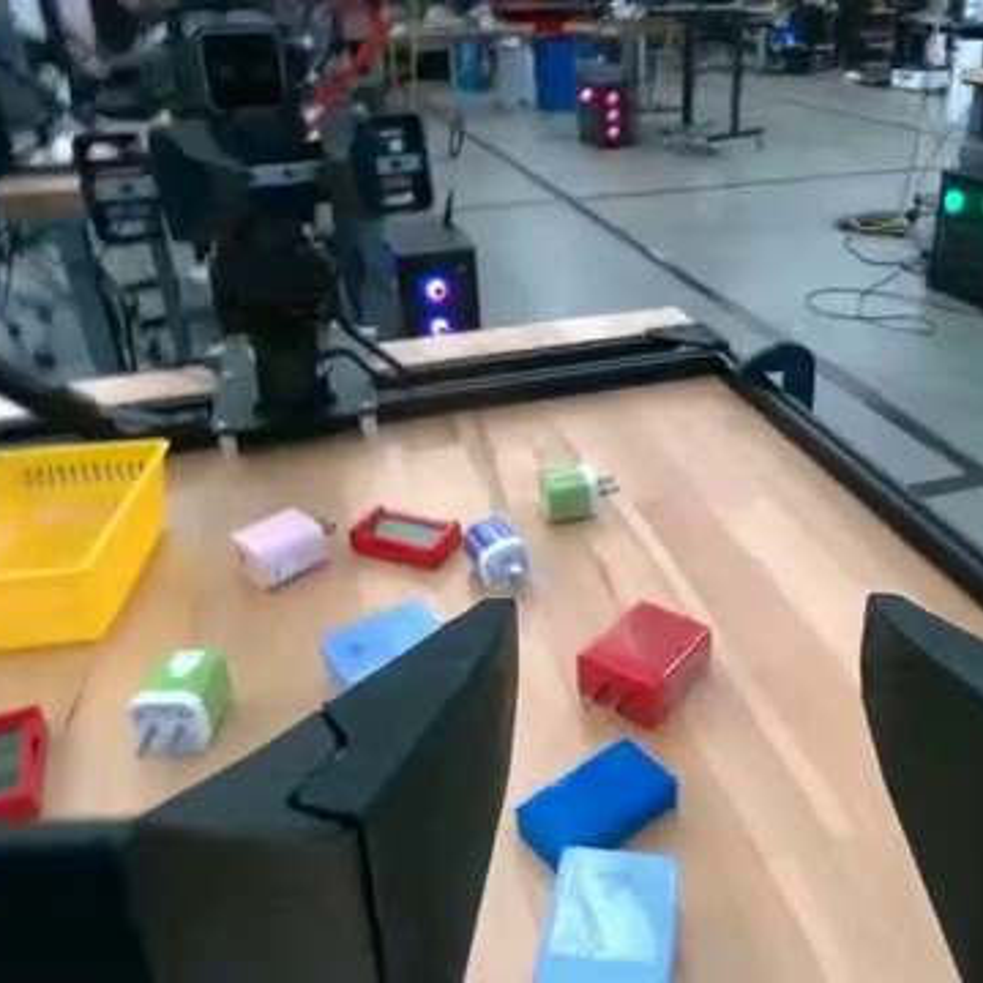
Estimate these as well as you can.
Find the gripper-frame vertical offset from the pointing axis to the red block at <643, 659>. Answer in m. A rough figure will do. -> down: 0.17 metres
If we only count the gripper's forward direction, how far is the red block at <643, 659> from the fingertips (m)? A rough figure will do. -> 0.28 metres
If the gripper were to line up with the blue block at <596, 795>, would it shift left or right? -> left
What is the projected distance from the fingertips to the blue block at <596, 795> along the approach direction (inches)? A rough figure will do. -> 8 inches
